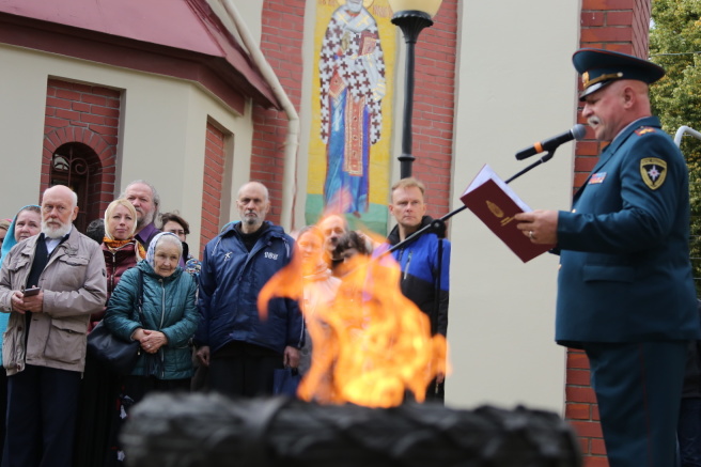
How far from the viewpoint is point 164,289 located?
740 cm

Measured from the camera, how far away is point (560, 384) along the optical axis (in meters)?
6.17

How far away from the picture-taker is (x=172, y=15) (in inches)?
508

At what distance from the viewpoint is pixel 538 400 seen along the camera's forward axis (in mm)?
6177

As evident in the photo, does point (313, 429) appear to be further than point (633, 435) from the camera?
No

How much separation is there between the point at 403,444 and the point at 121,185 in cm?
1061

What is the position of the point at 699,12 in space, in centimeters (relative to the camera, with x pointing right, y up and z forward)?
(962, 610, 3104)

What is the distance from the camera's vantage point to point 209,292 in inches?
294

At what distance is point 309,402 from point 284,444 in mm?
290

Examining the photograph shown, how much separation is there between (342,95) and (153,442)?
13.3 meters

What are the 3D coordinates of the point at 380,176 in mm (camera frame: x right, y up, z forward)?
(415, 772, 15299)

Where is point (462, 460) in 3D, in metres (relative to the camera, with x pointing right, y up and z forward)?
(0.21, -0.42, 2.07)

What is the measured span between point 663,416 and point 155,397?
248cm

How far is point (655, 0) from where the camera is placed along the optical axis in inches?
1286

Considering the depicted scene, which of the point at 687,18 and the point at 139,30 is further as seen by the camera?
the point at 687,18

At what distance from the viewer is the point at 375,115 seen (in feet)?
50.6

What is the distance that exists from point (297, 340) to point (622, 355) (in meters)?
3.38

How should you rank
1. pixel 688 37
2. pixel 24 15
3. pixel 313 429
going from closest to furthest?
1. pixel 313 429
2. pixel 24 15
3. pixel 688 37

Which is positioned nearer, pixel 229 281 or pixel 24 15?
pixel 229 281

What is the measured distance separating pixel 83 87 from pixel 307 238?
5.50 m

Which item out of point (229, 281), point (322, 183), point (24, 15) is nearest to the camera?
point (229, 281)

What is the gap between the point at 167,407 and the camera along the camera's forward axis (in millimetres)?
2192

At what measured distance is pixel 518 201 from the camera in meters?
4.29
